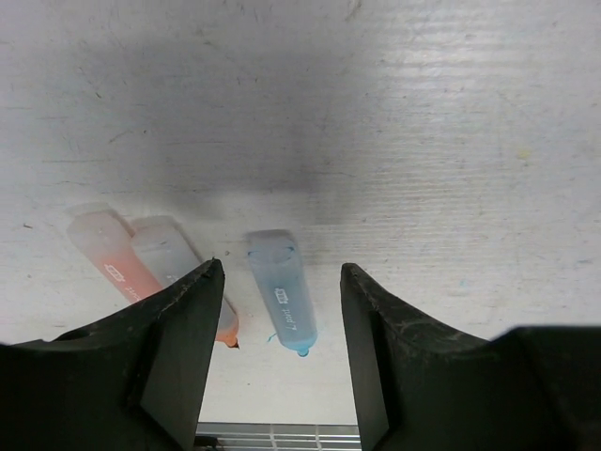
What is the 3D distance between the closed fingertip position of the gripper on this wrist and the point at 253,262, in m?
0.036

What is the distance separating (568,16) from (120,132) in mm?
149

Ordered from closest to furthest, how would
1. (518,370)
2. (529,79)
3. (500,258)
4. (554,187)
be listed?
(518,370)
(529,79)
(554,187)
(500,258)

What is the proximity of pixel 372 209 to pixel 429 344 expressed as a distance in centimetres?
9.8

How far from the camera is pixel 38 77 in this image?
12.3 cm

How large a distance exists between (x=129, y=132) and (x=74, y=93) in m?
0.021

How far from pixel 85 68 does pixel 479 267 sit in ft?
0.613

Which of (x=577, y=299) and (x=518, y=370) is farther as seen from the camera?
(x=577, y=299)

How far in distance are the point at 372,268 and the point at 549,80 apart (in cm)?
10.6

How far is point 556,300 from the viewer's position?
199 mm

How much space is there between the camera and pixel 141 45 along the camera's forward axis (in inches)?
4.51

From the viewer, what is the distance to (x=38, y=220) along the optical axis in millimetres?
171

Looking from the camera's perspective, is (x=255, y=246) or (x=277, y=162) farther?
(x=255, y=246)

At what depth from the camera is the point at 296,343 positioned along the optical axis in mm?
218

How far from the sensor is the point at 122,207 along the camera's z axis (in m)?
0.163

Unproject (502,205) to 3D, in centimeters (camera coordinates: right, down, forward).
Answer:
(8.8, -1.0, 15.4)

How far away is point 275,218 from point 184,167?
44 millimetres

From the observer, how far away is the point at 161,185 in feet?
0.503

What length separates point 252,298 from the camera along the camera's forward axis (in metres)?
0.208

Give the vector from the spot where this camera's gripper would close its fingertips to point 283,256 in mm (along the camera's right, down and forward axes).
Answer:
(0, -4, 26)

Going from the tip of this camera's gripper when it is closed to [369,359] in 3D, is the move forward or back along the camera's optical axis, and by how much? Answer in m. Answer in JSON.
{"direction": "back", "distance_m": 0.059}

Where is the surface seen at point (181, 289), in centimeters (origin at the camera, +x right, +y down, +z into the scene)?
(-3.3, 1.8, 10.9)

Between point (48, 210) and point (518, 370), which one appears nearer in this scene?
point (518, 370)

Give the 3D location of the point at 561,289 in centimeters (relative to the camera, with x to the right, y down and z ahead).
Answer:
(14.2, 3.2, 19.3)

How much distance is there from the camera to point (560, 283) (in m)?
0.189

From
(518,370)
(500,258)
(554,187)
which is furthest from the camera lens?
(500,258)

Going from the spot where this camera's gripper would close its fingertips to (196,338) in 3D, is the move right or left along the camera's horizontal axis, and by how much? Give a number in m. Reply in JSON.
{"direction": "left", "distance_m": 0.024}
